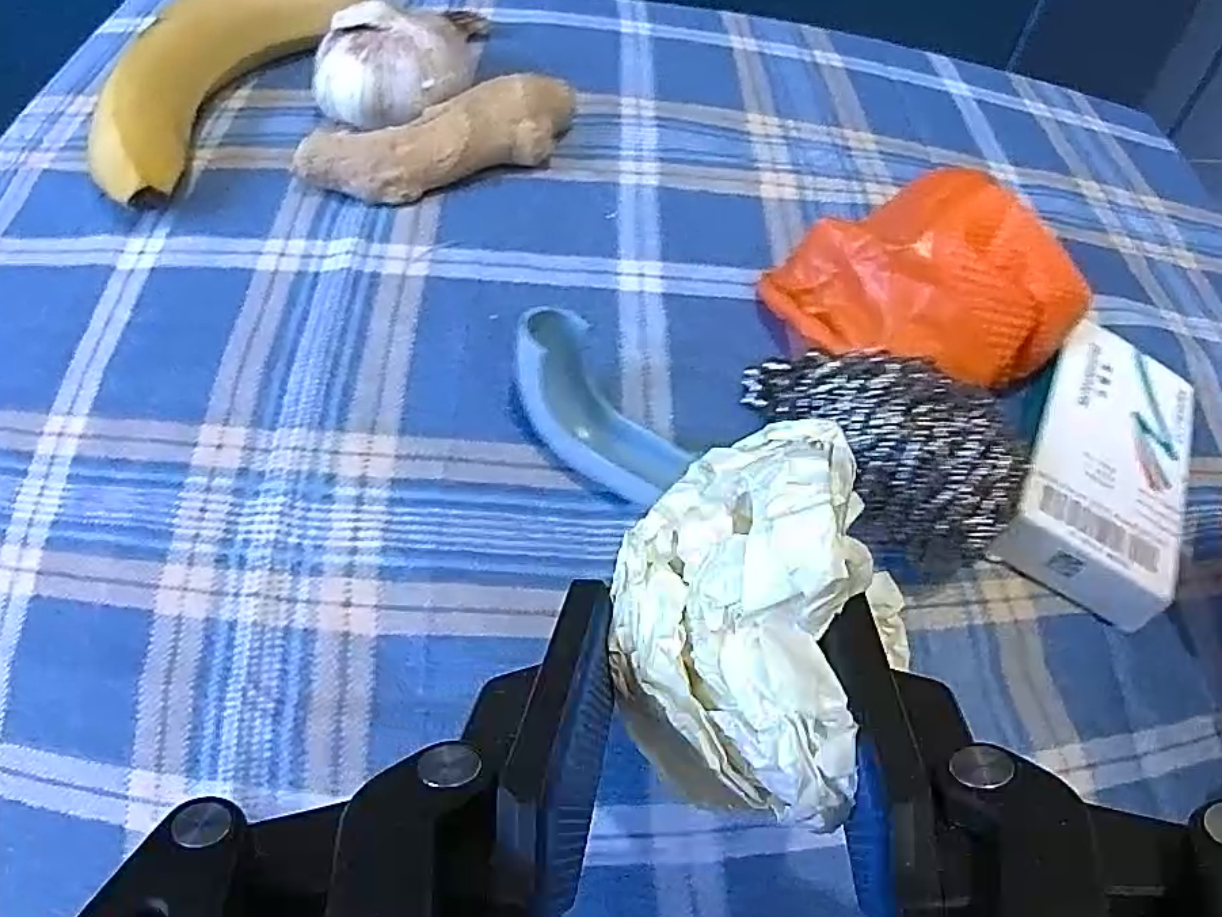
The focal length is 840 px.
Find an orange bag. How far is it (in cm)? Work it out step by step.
Position in the image: (950, 274)
Endpoints: (863, 220), (1017, 379)
Size in the image = √((1017 - 863)² + (379 - 220)²) = 221 px
Actual size ≈ 6.1 cm
Depth = focal length × actual size / size in the image = 840 × 6.1 / 221 = 23.2 cm
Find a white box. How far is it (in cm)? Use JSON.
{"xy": [1093, 531], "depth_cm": 19.2}
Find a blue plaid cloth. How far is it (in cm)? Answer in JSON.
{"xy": [182, 501], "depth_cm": 16.1}
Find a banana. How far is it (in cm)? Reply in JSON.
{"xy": [257, 16], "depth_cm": 24.8}
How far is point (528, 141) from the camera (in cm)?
24.7
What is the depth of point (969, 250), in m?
0.211
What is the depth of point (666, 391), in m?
0.214
